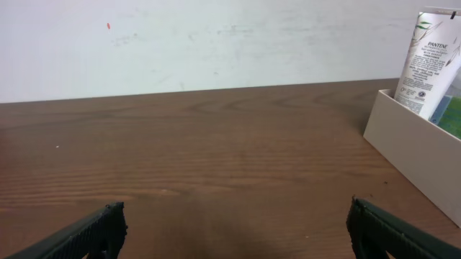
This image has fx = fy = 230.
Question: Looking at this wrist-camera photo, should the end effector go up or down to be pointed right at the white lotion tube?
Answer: up

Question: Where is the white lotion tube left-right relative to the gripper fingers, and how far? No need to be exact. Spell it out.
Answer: twenty-six centimetres to the right

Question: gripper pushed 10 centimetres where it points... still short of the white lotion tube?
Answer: yes

